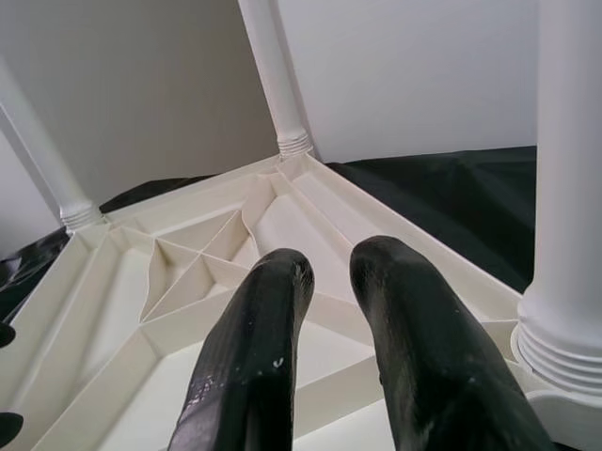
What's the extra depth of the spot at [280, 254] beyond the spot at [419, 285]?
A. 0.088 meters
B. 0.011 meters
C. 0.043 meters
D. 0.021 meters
D. 0.021 meters
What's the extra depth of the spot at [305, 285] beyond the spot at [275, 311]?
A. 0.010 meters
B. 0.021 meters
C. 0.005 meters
B. 0.021 meters
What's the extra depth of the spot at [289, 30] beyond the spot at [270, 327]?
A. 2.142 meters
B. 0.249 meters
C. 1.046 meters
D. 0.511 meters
D. 0.511 meters
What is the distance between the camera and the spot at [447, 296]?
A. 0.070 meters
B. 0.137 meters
A. 0.070 meters
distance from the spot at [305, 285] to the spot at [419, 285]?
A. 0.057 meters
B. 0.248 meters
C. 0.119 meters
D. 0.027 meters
D. 0.027 meters
